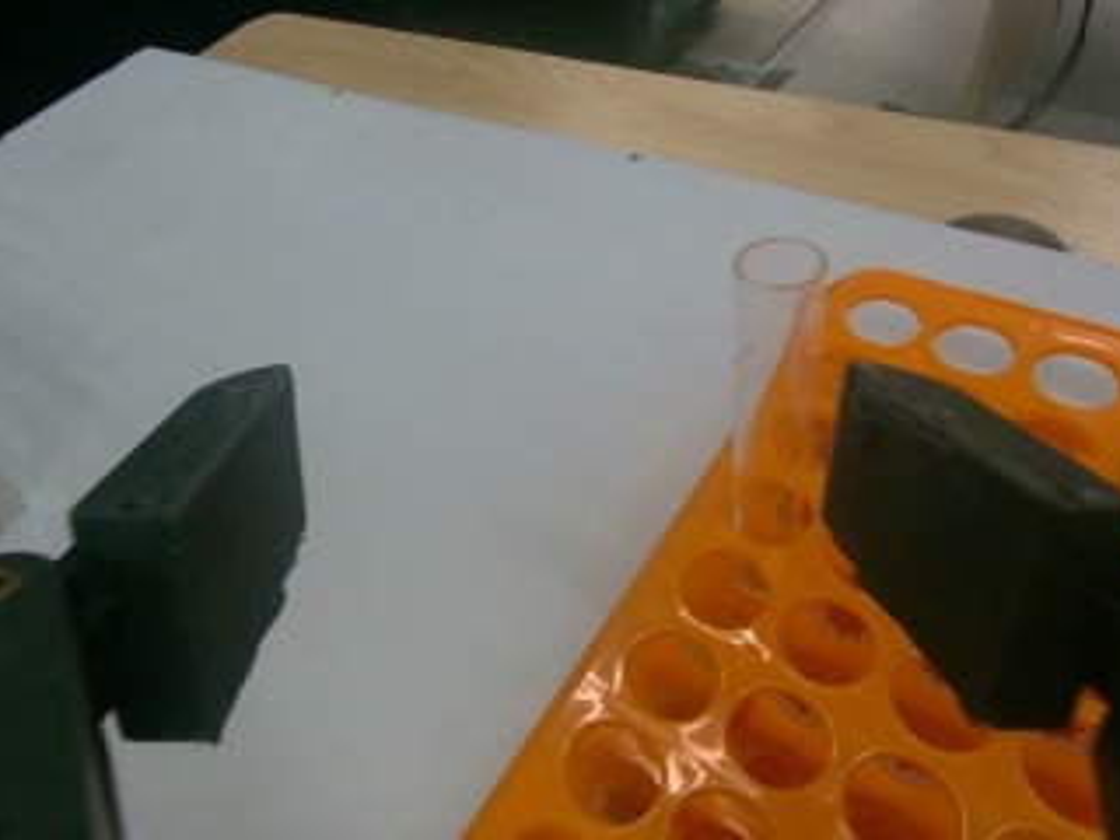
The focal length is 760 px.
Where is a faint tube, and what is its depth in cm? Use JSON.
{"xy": [782, 267], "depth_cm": 13.1}
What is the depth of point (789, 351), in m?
0.14
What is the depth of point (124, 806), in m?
0.21
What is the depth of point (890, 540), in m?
0.09
